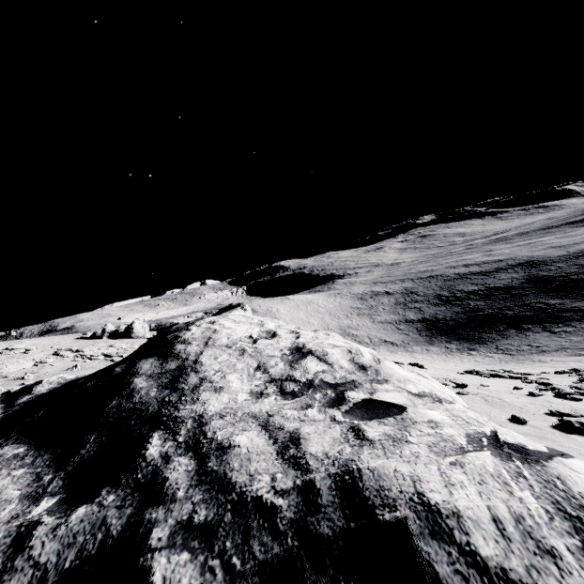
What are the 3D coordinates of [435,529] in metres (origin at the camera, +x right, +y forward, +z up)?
(1.33, 2.81, -2.22)

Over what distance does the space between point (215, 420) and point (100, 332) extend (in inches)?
1548

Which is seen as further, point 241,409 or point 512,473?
point 241,409

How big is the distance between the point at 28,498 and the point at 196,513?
259 centimetres

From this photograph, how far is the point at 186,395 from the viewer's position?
5363 mm

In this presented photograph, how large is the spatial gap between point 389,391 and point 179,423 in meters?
3.86

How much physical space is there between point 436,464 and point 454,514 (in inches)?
24.6

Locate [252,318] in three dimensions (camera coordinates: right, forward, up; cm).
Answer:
(-124, 925, -87)

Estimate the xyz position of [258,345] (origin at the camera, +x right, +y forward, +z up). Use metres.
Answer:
(-0.80, 7.21, -1.33)

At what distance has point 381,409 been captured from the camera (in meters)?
4.96

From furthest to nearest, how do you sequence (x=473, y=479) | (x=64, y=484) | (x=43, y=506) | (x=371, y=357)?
(x=371, y=357) > (x=64, y=484) > (x=43, y=506) > (x=473, y=479)

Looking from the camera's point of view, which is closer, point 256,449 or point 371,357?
point 256,449

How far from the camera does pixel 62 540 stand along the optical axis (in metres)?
3.38

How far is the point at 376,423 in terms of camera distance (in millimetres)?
4618

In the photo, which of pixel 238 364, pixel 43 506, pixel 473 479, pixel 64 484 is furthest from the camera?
pixel 238 364

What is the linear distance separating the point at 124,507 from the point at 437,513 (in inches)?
140

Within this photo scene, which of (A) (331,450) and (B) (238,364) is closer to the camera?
(A) (331,450)

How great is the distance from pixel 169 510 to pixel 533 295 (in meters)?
86.7

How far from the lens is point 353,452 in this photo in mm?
3855

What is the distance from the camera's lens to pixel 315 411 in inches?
202

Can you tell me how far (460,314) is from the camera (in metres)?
74.1

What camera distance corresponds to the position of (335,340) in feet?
26.8

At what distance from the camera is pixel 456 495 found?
3063 millimetres
